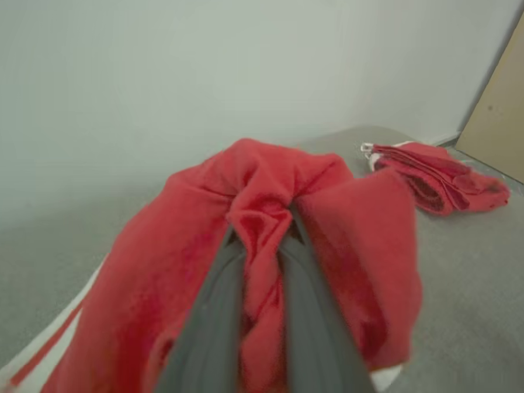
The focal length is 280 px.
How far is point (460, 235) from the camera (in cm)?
32.4
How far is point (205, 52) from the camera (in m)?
0.443
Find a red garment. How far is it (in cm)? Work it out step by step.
Position in the image: (450, 187)
Endpoints: (374, 145), (489, 209)
Apparent span = sqrt((489 - 374)^2 + (209 - 145)^2) = 132 px
Real span ≈ 16.2 cm
Distance from the camera = focal length * real span / apparent span = 280 * 16.2 / 132 = 34.4 cm
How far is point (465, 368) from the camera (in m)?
0.213
